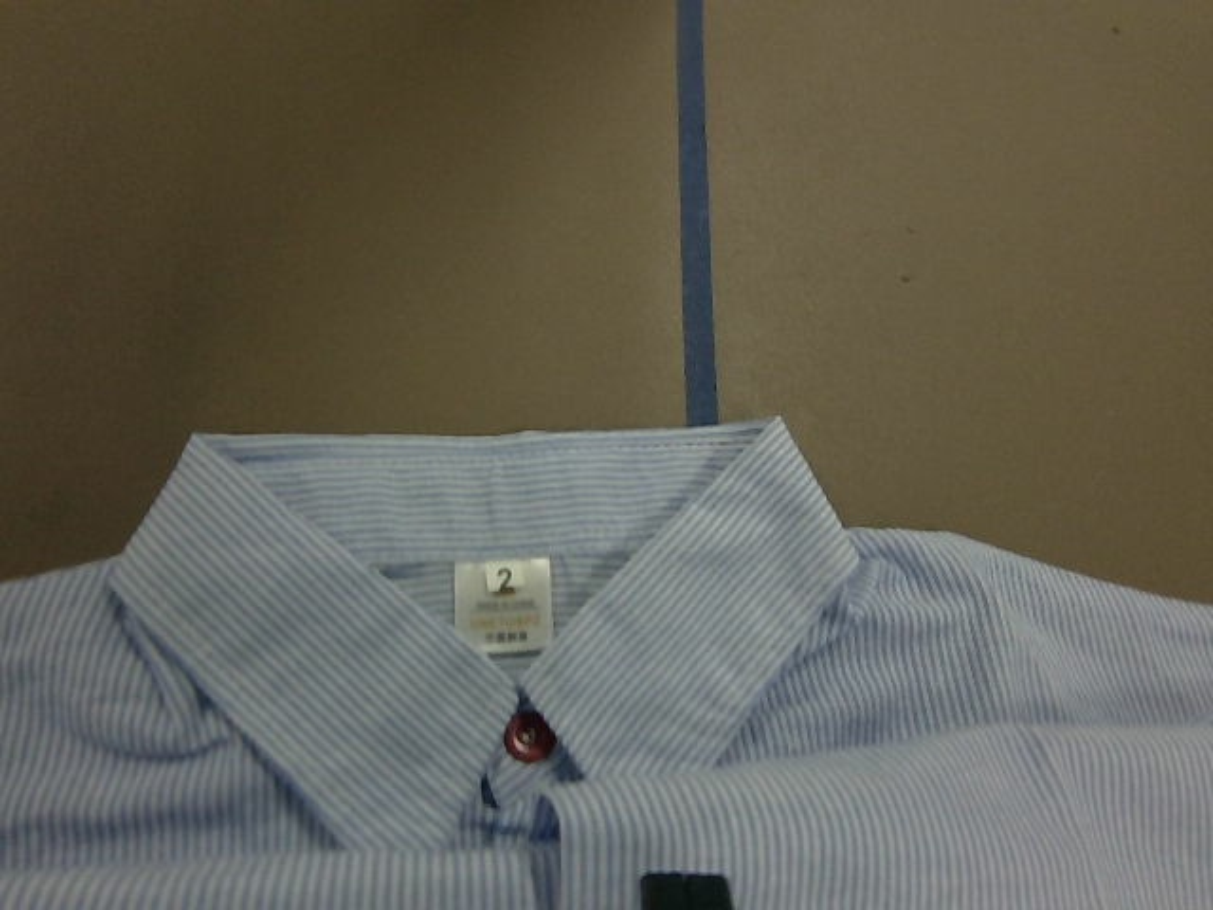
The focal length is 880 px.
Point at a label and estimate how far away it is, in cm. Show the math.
Pixel: (503, 596)
Edges: (455, 608), (549, 604)
Size in the image = sqrt((549 - 455)^2 + (608 - 604)^2) = 94 px
Real size ≈ 2.5 cm
Depth = focal length * real size / size in the image = 880 * 2.5 / 94 = 23.4 cm
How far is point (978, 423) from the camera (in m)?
0.280
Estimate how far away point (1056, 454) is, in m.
0.281
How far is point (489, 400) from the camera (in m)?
0.254
